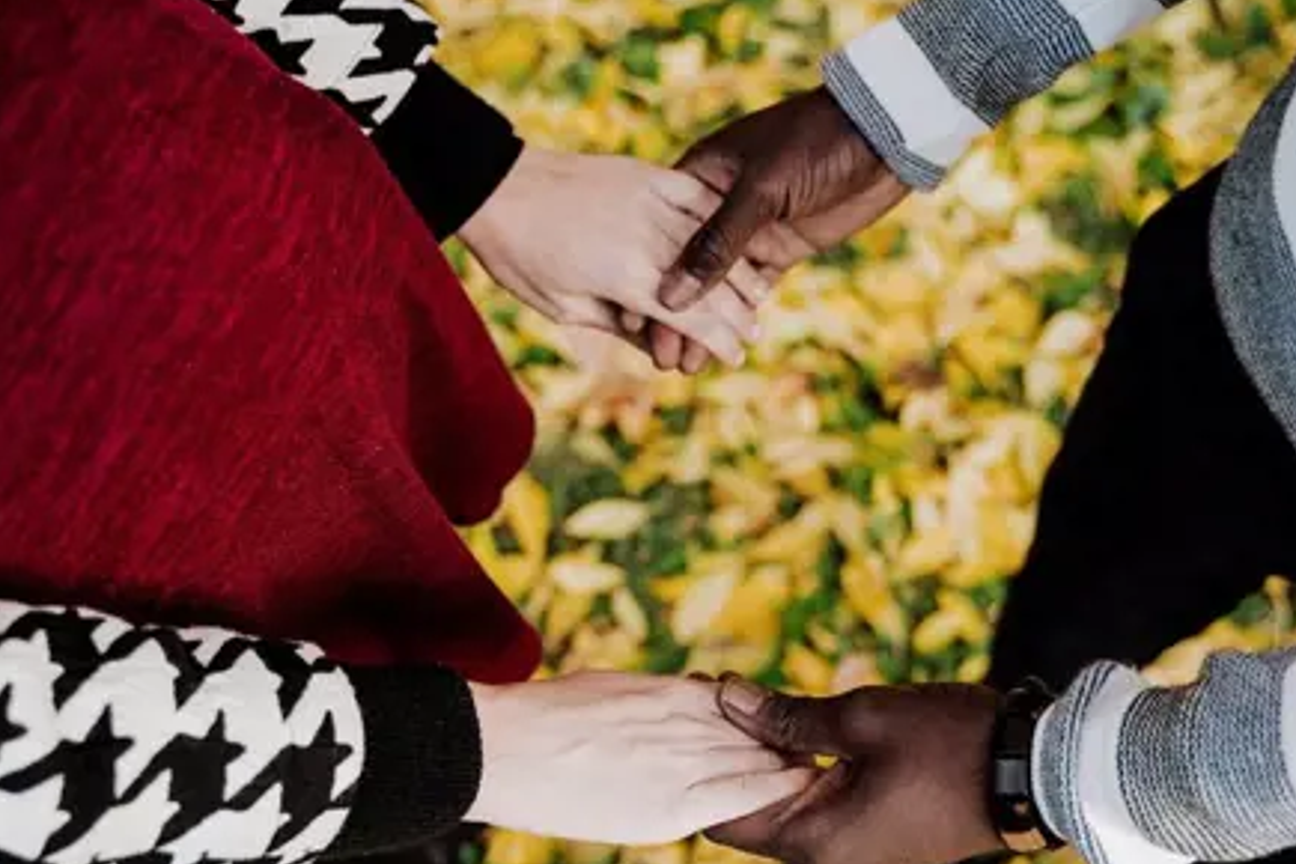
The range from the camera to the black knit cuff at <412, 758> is 30.6 in.
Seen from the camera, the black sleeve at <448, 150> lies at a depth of 37.5 in.
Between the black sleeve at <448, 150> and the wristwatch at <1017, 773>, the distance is 16.2 in.
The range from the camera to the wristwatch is 32.4 in.
